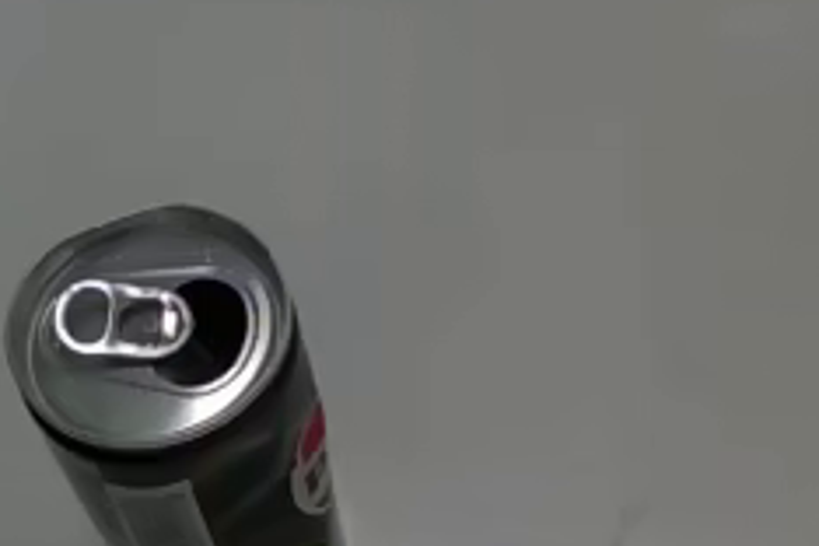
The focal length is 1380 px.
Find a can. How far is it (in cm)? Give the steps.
Pixel: (190, 446)
Opposite edges: (71, 484), (314, 375)
Size in the image = sqrt((314 - 71)**2 + (484 - 375)**2) = 266 px
True size ~ 4.9 cm
Distance from the camera = focal length * true size / size in the image = 1380 * 4.9 / 266 = 25.4 cm
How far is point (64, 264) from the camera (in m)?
0.252
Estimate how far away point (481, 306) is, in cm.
36.9
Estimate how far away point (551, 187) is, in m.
0.389
